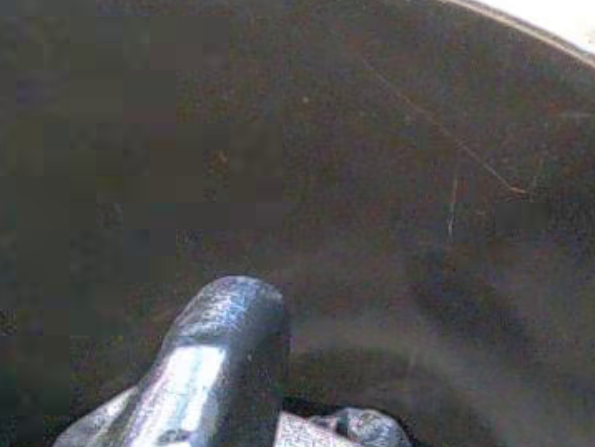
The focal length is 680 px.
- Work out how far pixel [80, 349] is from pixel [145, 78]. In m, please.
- It's about 0.128 metres.
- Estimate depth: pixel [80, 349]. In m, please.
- 0.259 metres.
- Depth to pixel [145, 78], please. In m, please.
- The camera is 0.169 metres from pixel [145, 78].
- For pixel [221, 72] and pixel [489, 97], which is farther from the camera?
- Pixel [221, 72] is the more distant one.
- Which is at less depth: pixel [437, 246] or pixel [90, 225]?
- The closer one is pixel [437, 246].
